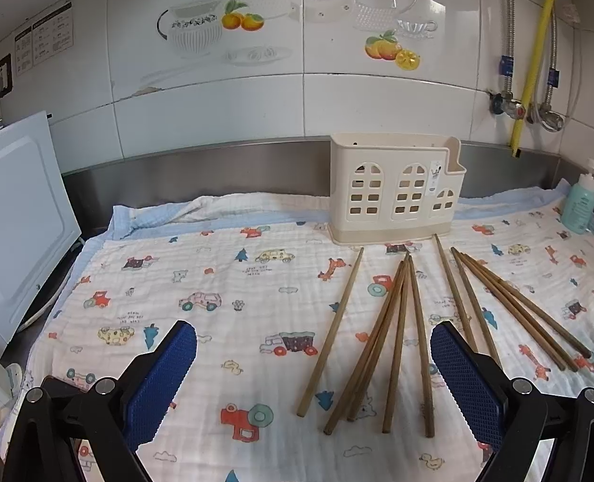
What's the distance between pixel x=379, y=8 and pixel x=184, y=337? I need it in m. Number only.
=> 0.508
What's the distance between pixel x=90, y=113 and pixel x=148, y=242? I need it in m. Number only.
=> 0.271
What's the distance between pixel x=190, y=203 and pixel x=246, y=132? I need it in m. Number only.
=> 0.149
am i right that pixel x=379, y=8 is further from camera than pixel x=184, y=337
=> yes
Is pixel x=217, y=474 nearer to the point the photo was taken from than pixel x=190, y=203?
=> yes
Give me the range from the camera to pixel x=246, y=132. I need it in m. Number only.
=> 0.456
